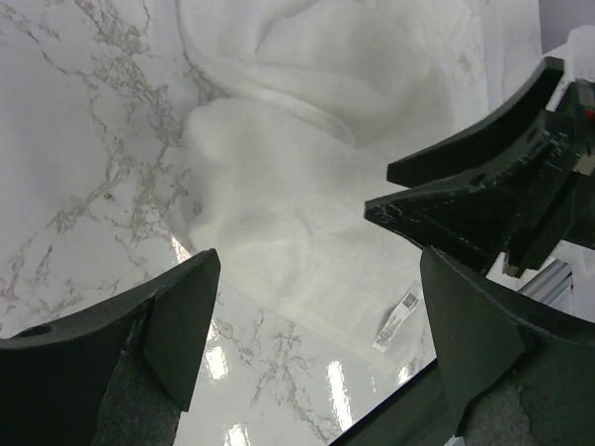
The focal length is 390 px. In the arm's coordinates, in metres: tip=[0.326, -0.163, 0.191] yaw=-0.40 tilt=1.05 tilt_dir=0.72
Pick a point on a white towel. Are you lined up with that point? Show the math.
White towel: pixel (288, 190)
Where the gripper would land if lowered straight down: (174, 238)
Error right in the picture ≈ 0.102 m
Error up in the picture ≈ 0.040 m
Picture right, in the arm's axes = (cos(yaw), sin(yaw)) = (cos(-0.40), sin(-0.40)) = (0.921, -0.389)
Picture up, in the arm's axes = (-sin(yaw), cos(yaw)) = (0.389, 0.921)
Move = error right · picture right + error up · picture up = 0.102 · (0.921, -0.389) + 0.040 · (0.389, 0.921) = (0.110, -0.003) m
Target = tip + move = (0.326, -0.163) + (0.110, -0.003) = (0.436, -0.166) m
Length of the move = √(0.110² + (-0.003)²) = 0.110 m
Lined up (within 0.02 m)? 0.110 ≥ 0.02, so no
